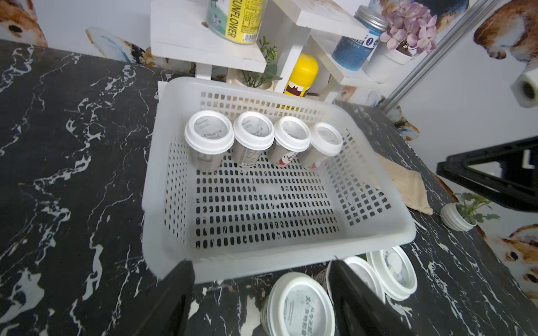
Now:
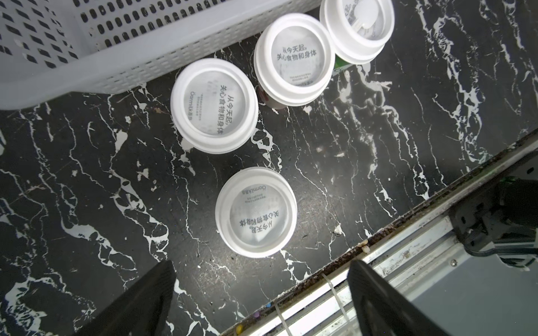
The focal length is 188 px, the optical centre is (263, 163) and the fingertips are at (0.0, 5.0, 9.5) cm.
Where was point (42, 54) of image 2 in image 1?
[177, 233]
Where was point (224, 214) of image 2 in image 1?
out of view
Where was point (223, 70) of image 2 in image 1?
[311, 285]
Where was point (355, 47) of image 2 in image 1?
[395, 289]
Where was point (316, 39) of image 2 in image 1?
[368, 275]
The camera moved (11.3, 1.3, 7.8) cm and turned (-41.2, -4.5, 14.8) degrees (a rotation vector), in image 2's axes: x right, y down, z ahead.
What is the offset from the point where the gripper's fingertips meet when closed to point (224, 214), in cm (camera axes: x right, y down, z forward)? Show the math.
Match in image 1: out of view, so can't triangulate
Estimated depth: about 15.4 cm
Right of the camera: about -3.2 cm
Down from the camera: about 3.9 cm
From the fingertips = (right, down, depth) - fingertips = (-3.2, 3.9, 15.4) - (0.0, 5.0, 9.5) = (-3.2, -1.1, 5.9) cm
Would closing now pinch that exact spot? no
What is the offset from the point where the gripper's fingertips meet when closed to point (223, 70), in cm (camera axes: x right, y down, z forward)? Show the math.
Match in image 1: (311, 285)
Lens distortion: small
With the camera's turn undone = (311, 285) rotated by (41.2, 4.5, -14.8) degrees = (329, 122)
Disparity in x = 329 - 223 = 106 px
Pixels from centre = 329 - 263 = 66 px
Depth = (focal length * move right - pixels from centre * move ahead) / disparity = (188 * 11.3 - 66 * 7.8) / 106 = (2124.4 - 514.8) / 106 = 1609.6 / 106 = 15.2 cm
Right of the camera: about -3.2 cm
Down from the camera: about -7.0 cm
From the fingertips = (right, down, depth) - fingertips = (-3.2, -7.0, 15.2) - (0.0, 5.0, 9.5) = (-3.2, -12.0, 5.7) cm
Would closing now pinch that exact spot? no
